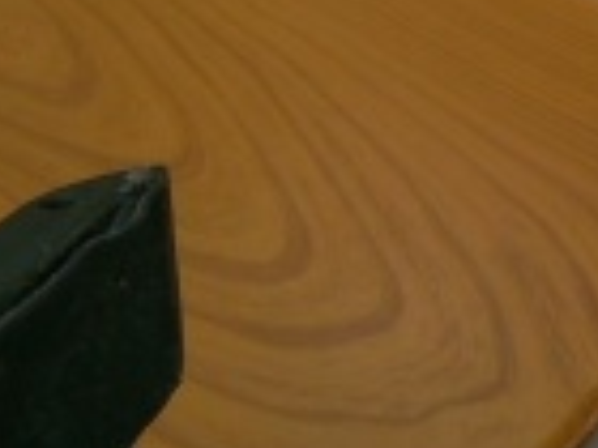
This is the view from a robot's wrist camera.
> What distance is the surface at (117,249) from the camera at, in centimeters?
Approximately 8.1cm
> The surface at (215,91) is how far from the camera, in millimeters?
Approximately 275mm
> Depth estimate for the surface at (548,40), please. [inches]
Approximately 10.6in
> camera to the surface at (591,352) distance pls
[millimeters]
Approximately 194mm
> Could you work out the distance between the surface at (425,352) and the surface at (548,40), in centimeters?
Approximately 11.5cm
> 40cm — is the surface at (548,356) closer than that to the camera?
Yep
